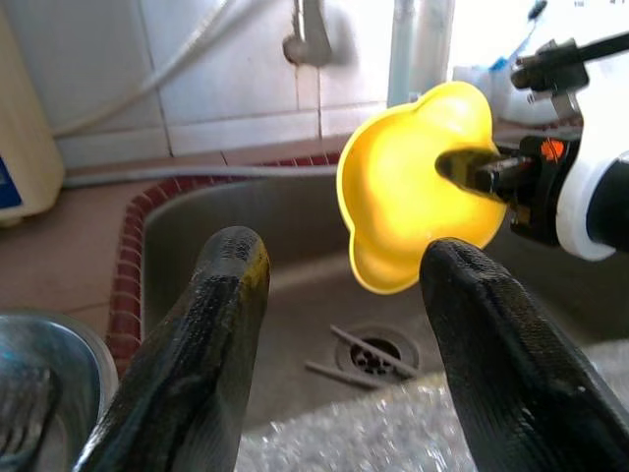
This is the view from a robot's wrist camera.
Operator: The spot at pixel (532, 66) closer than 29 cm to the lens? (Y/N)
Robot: Y
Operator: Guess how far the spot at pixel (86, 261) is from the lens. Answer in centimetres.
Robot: 28.5 cm
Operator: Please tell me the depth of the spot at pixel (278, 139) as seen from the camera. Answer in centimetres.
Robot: 51.1 cm
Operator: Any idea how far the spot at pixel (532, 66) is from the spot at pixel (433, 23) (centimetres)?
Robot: 31.6 cm
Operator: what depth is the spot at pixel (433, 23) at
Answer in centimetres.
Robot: 45.4 cm
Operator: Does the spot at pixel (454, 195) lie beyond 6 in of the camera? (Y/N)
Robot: Y
